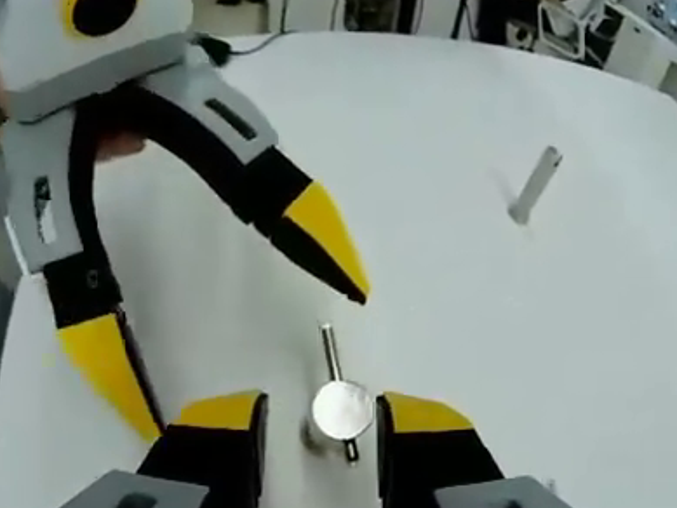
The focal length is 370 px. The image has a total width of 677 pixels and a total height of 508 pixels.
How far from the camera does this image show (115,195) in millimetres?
229

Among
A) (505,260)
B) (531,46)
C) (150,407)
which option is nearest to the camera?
(150,407)

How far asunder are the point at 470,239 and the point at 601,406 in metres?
0.145

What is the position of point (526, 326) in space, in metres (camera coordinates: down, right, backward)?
(0.045, 0.115, -0.202)

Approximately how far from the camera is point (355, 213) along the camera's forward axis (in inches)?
9.44

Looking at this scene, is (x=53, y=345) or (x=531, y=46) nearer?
(x=53, y=345)

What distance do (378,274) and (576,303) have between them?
0.468 ft

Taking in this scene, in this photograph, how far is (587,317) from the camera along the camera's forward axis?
20.8 centimetres

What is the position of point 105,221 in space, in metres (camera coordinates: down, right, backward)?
(-0.020, -0.158, -0.214)

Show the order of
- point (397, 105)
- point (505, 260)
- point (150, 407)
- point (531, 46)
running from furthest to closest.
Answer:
point (531, 46) > point (397, 105) > point (505, 260) > point (150, 407)

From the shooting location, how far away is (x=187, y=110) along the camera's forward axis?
125 mm

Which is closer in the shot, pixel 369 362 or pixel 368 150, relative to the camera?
pixel 369 362

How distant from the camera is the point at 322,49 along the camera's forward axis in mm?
387

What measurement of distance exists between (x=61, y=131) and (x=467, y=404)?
0.218 meters

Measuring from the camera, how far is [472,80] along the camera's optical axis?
0.381 m

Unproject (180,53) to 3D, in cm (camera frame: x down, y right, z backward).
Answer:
(-8.0, -6.2, -12.1)

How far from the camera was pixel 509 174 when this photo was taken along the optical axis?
0.927ft

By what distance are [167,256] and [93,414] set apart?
0.105 meters

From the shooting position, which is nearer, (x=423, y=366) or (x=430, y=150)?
(x=423, y=366)

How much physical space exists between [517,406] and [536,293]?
0.257 feet

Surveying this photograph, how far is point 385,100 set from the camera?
328 millimetres

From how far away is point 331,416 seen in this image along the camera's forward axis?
0.338 feet

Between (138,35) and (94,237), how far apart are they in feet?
0.233
